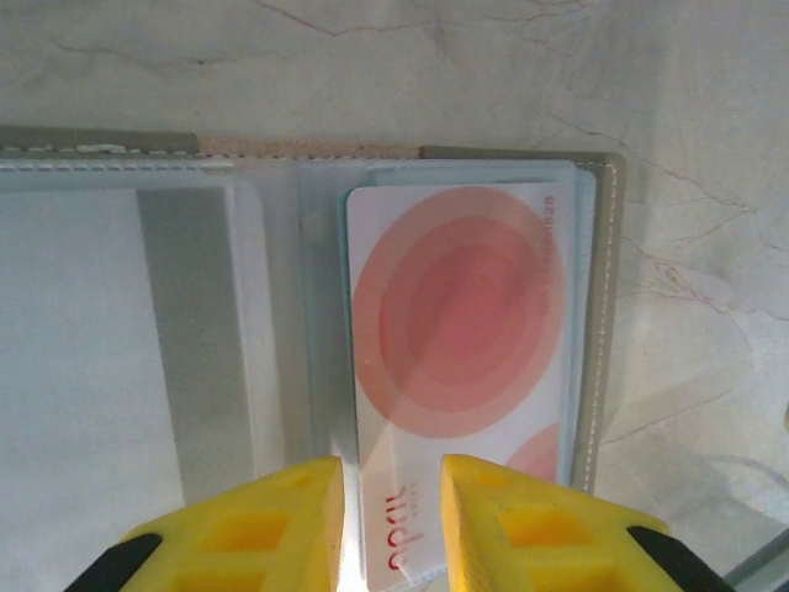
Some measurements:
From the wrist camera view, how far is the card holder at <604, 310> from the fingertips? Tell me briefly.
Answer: Right now, the card holder at <604, 310> is 8.5 cm from the gripper tips.
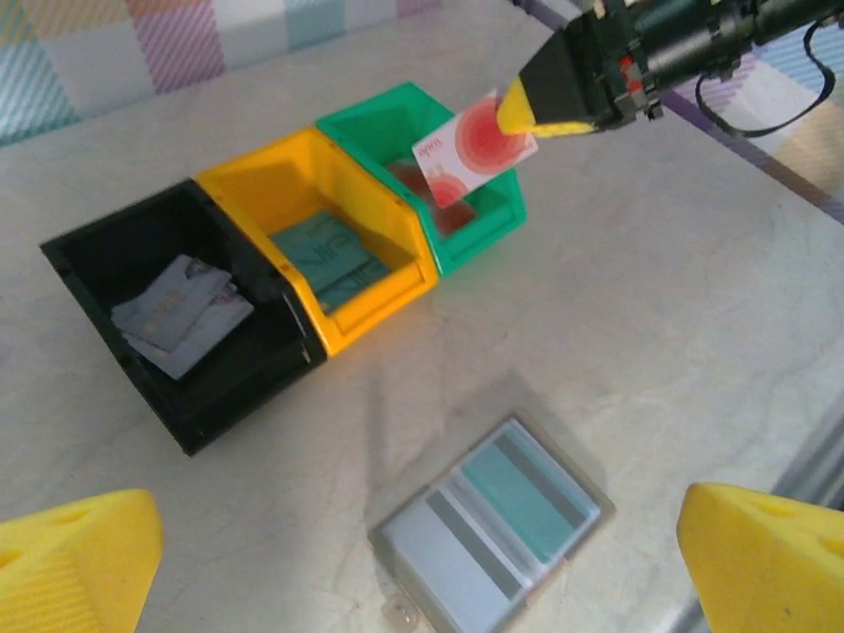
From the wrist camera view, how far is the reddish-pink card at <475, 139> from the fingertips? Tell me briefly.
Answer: Right now, the reddish-pink card at <475, 139> is 33.2 cm from the gripper tips.
